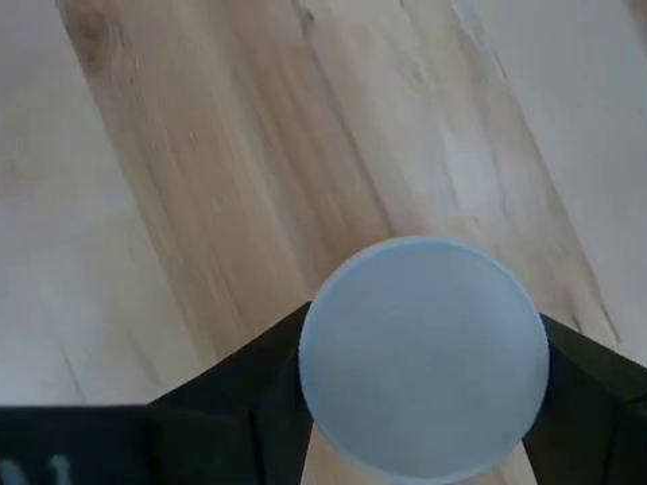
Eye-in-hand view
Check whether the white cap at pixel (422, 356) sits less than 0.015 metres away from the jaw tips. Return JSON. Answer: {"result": false}
